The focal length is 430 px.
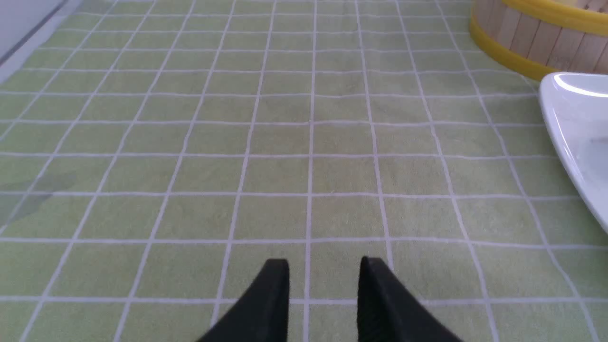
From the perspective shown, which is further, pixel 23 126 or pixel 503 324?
pixel 23 126

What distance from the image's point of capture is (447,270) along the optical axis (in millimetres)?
261

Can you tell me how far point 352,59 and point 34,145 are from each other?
0.30 m

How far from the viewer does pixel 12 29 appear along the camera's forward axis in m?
0.47

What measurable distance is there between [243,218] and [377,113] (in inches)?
6.16

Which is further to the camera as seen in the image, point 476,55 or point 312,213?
point 476,55

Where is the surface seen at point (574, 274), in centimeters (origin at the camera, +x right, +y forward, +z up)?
(15.9, 25.7, -5.8)

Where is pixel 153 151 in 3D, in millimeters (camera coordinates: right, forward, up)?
(-123, 345, 20)

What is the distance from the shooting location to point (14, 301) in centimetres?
25.0

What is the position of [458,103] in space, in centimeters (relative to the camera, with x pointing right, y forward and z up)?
(13.4, 38.1, 6.5)

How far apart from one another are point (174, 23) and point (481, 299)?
44.5 cm

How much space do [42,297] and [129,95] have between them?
0.693 ft

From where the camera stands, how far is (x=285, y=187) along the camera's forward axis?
31.2cm

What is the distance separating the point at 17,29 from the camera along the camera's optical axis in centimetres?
48.1

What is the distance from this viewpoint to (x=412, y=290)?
0.25m

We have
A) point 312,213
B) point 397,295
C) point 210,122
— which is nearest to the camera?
point 397,295

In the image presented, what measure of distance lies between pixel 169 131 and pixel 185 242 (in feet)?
0.40

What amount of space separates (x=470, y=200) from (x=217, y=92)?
244 millimetres

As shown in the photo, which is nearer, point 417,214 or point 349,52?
point 417,214

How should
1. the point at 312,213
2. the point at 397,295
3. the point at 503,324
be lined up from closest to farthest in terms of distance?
the point at 397,295 → the point at 503,324 → the point at 312,213

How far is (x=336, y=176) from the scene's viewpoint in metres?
0.32

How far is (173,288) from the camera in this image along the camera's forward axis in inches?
10.03

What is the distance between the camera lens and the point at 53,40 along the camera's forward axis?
48.9 centimetres
